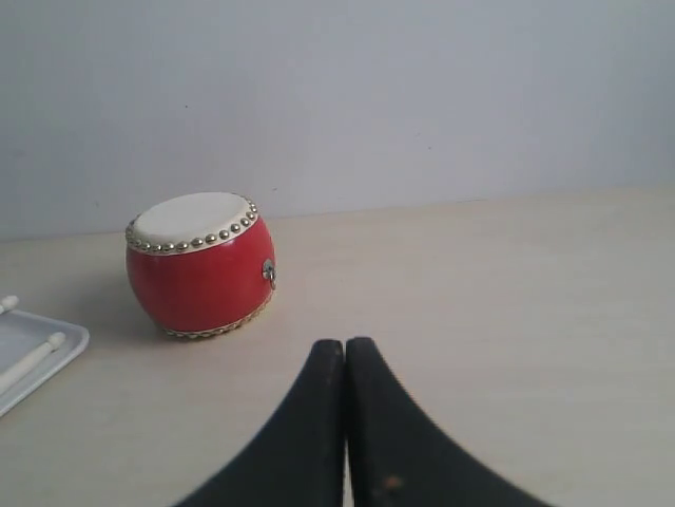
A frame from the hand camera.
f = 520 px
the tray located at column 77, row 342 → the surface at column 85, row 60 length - 36 cm.
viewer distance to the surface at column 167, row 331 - 50 cm.
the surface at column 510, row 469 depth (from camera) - 34 cm.
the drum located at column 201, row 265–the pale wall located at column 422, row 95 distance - 36 cm.
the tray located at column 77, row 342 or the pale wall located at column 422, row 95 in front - The tray.
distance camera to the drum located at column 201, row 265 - 45 cm.
